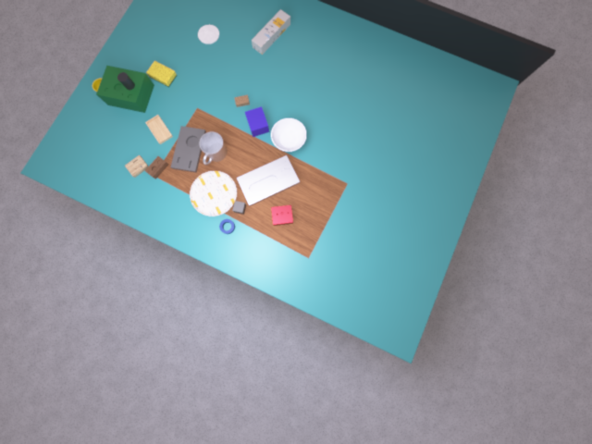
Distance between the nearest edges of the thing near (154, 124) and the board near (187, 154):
2.9 centimetres
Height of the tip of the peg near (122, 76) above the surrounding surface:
5.0 centimetres
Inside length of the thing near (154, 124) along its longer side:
9.7 centimetres
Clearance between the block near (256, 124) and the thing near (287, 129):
1.6 centimetres
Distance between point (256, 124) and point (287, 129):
12.0 centimetres
